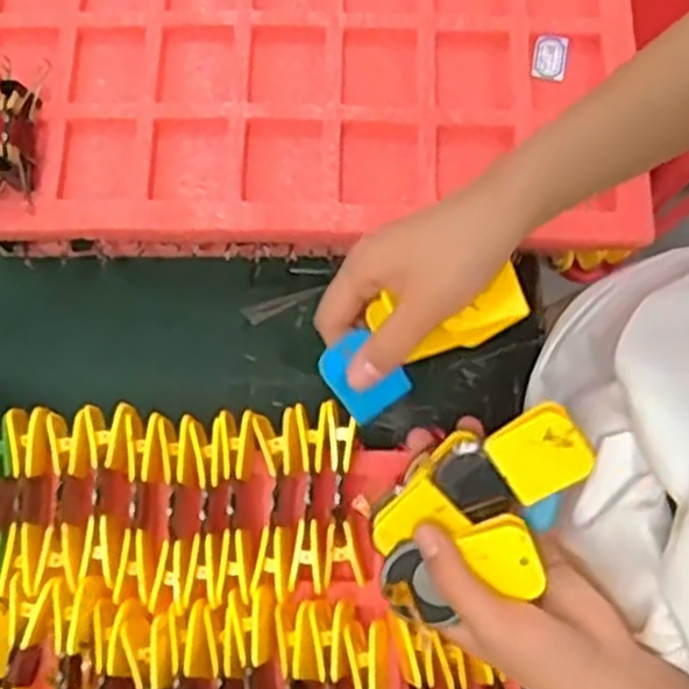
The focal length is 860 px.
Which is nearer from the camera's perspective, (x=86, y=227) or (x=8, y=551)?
(x=8, y=551)

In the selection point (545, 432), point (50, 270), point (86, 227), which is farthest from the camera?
point (50, 270)

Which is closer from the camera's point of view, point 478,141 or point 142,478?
point 142,478

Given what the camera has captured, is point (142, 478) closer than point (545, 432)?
No

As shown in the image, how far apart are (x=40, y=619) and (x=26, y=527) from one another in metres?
0.05

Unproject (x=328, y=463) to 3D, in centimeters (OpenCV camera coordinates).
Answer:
(-1.0, 7.2, 53.5)

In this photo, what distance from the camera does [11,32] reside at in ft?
2.01

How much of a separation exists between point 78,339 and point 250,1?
0.998 ft

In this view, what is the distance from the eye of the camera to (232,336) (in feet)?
2.21

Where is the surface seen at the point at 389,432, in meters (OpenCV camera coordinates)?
(0.033, 0.066, 0.665)

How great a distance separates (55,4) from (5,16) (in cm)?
4.0

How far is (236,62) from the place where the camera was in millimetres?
612

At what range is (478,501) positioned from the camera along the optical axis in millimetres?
457

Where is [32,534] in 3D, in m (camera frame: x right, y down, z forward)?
(-0.192, 0.116, 0.525)

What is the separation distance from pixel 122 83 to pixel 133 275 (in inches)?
6.13

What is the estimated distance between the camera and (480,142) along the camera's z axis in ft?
1.99

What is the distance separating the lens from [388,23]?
0.63m

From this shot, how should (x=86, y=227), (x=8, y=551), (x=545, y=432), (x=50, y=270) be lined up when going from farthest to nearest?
(x=50, y=270) > (x=86, y=227) > (x=8, y=551) > (x=545, y=432)

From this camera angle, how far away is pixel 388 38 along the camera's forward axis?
0.62 meters

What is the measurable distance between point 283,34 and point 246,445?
0.30m

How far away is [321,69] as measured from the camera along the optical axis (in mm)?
622

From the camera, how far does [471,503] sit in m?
0.46

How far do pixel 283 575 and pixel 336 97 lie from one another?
13.07 inches
